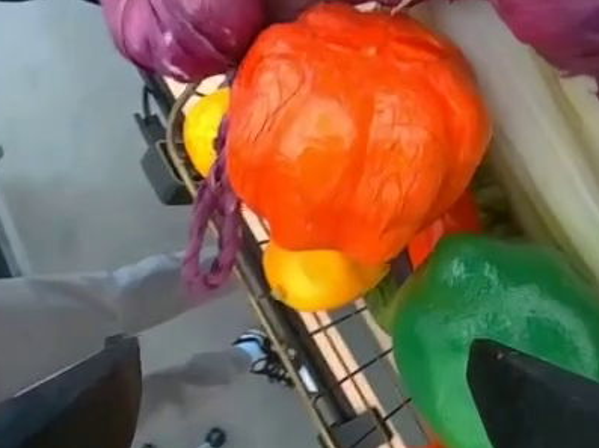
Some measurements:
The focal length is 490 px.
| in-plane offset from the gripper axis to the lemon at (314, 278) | right: 1.0 centimeters, down: 2.3 centimeters |
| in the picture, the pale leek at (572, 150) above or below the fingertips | above |
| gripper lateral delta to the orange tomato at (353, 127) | right: 1.0 centimeters |
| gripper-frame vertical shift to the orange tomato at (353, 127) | up: 4.8 centimeters |
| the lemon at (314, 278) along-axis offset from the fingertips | 10.9 centimeters |
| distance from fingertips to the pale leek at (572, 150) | 8.8 centimeters |
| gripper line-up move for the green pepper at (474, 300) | right: 4.1 centimeters, up: 0.7 centimeters |
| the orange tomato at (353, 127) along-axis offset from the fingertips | 2.6 centimeters |
